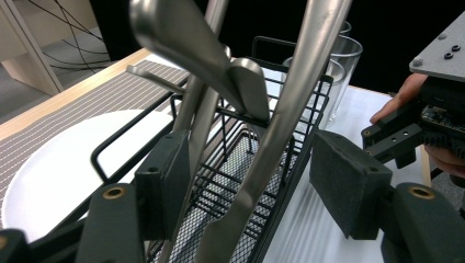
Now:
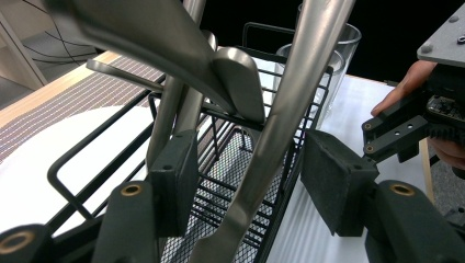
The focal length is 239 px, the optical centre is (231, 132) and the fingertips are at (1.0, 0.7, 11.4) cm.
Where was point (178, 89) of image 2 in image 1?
[197, 91]
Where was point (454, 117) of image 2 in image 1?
[445, 125]
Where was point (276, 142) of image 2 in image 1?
[279, 136]
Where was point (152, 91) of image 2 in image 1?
[174, 93]
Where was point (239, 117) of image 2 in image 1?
[248, 116]
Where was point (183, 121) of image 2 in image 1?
[200, 118]
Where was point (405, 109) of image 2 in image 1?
[401, 117]
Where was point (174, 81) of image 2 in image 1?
[195, 84]
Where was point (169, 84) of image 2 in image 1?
[190, 87]
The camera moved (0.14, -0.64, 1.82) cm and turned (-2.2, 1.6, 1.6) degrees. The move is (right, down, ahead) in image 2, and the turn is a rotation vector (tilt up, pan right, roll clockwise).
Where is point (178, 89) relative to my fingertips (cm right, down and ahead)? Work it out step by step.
Same point in image 1: (197, 91)
Lens distortion: small
With the camera's turn undone = (197, 91) rotated by (2.2, -1.6, -1.6) degrees = (189, 82)
Parallax in x = 189 - 178 = 11 px
Pixels from centre = 189 - 231 = -42 px
Depth = (focal length · move right - pixels from centre · move ahead) / parallax = (239 · 0.14 - (-42) · 1.82) / 11 = (33.46 - (-76.44)) / 11 = 109.9 / 11 = 10.0 cm
Right of the camera = (x - centre x) · depth / focal length = (178 - 231) · 10.0 / 239 = -2.2 cm
Down from the camera = (y - centre y) · depth / focal length = (89 - 132) · 10.0 / 239 = -1.8 cm
From the fingertips = (right, down, depth) - fingertips = (-2.2, -1.8, 10.0) - (1.0, 0.7, 11.4) = (-3.2, -2.5, -1.4) cm
Between the fingers? no
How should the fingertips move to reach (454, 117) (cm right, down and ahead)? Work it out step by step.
Same point in image 1: (445, 125)
Lens distortion: small
With the camera's turn undone = (445, 125) rotated by (2.2, -1.6, -1.6) degrees = (433, 110)
Parallax in x = 433 - 454 = -21 px
Pixels from centre = 433 - 231 = 202 px
Depth = (focal length · move right - pixels from centre · move ahead) / parallax = (239 · 0.14 - 202 · 1.82) / (-21) = (33.46 - 367.64) / (-21) = -334.18 / (-21) = 15.9 cm
Right of the camera ≈ 15.0 cm
Down from the camera ≈ -1.0 cm
From the fingertips = (right, down, depth) - fingertips = (15.0, -1.0, 15.9) - (1.0, 0.7, 11.4) = (14.0, -1.7, 4.5) cm
Between the fingers? no
